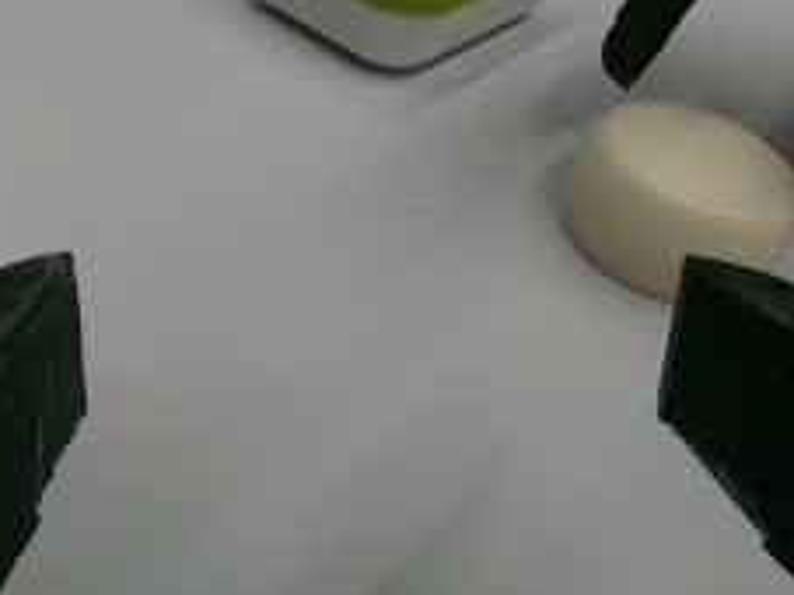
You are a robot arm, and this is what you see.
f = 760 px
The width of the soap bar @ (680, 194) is 6 cm.
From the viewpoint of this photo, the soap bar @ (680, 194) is 22 cm away.
